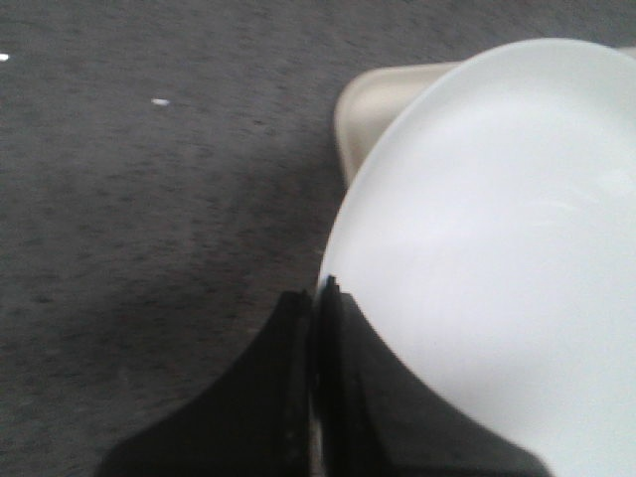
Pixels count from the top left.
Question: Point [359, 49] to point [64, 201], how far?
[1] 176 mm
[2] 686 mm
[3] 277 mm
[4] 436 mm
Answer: 1

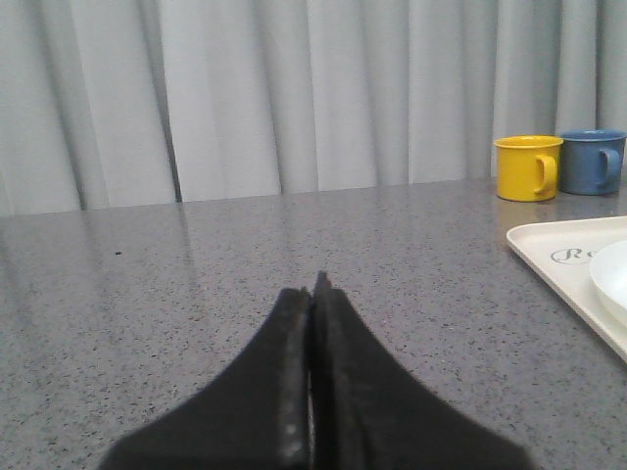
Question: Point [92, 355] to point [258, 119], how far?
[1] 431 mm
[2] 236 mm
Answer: 1

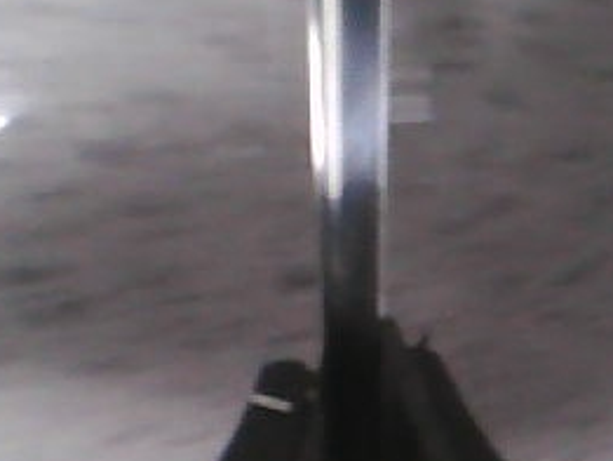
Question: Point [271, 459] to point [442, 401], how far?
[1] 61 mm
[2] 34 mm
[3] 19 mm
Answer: 3

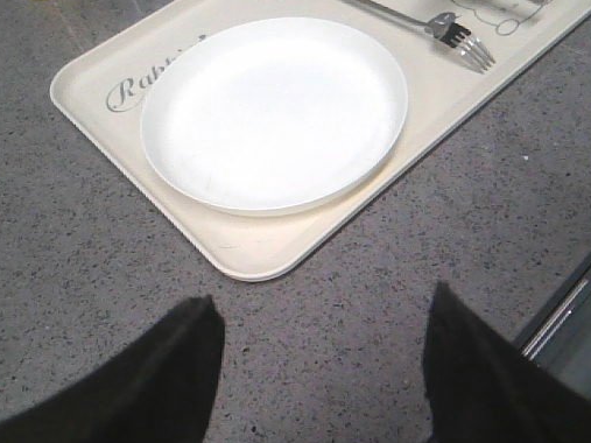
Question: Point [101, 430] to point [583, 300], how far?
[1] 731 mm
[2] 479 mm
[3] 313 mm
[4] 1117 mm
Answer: 3

